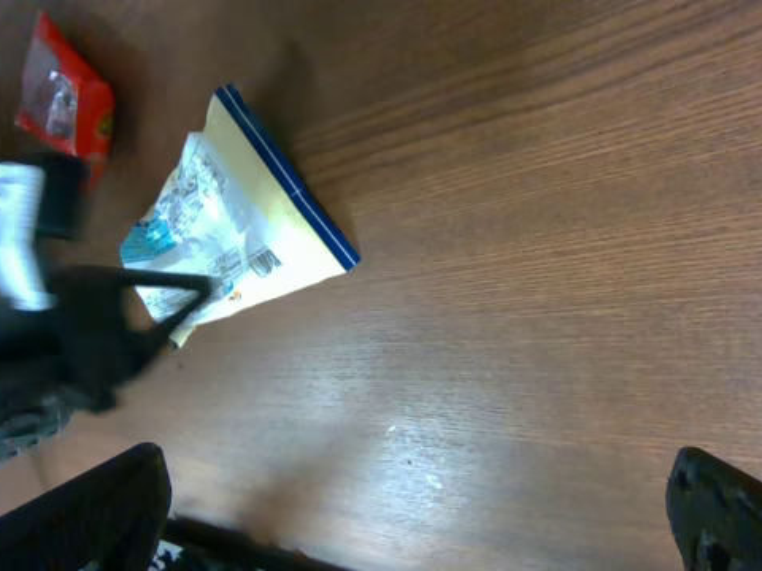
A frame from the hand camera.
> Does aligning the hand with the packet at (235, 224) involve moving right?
no
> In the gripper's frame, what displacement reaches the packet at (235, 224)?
5.0 inches to the left; 1.6 inches down; 10.7 inches forward
